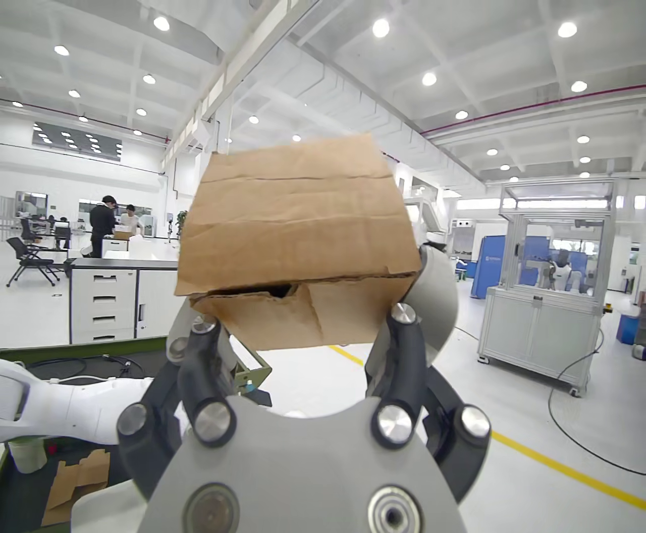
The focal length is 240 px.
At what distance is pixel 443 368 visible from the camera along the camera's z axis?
251.0 cm

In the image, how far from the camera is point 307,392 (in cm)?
198.6

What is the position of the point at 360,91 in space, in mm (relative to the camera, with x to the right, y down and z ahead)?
(936, -3076, 4150)

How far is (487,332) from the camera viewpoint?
8.808ft

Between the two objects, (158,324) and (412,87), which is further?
(412,87)

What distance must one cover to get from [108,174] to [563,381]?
914.4 centimetres

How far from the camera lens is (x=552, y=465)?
129.9 centimetres

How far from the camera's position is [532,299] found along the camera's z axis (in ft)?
7.77

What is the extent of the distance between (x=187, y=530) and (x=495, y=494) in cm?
190.3

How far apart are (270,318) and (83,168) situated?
7871mm

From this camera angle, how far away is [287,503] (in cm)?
4.8

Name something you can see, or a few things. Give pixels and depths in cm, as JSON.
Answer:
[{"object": "carton", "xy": [298, 216], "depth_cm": 8.7}]

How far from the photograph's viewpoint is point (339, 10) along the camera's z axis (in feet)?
9.26

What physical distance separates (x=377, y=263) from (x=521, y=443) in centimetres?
236.3

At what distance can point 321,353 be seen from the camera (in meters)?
2.71

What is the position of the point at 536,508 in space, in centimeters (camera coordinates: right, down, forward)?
(117.4, 124.1, 104.3)

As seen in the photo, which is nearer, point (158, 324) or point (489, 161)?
point (158, 324)

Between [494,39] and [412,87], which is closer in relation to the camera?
[494,39]
